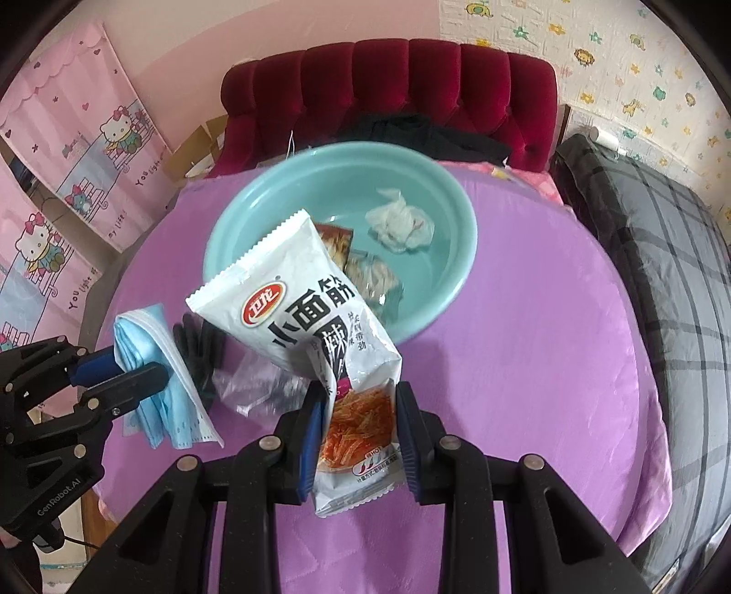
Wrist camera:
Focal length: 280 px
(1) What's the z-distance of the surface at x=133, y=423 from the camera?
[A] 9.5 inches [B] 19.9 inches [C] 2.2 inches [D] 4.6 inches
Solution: D
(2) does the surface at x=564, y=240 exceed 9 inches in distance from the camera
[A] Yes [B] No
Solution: A
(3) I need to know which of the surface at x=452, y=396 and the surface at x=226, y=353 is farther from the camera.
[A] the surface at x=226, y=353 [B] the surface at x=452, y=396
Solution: A
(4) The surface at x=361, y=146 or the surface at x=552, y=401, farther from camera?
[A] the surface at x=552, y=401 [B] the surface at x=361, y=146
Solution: B
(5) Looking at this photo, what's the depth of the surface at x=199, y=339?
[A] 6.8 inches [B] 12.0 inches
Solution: B
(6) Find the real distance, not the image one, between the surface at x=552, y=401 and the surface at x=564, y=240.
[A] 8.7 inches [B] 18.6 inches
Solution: A
